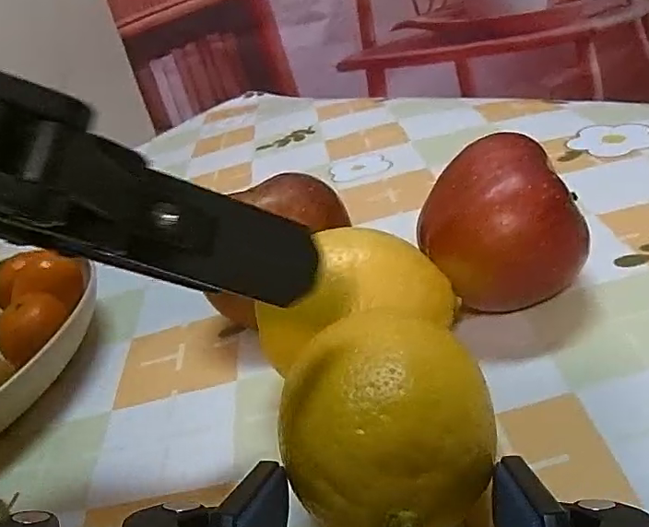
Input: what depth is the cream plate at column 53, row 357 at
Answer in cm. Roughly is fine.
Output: 28 cm
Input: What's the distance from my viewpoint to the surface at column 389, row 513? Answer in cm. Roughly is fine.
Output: 12 cm
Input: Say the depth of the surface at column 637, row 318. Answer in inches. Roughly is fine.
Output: 9 in
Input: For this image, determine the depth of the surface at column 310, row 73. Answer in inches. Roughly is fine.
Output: 36 in
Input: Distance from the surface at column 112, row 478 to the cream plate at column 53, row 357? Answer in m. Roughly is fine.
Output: 0.07 m
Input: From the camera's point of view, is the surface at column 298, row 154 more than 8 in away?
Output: yep
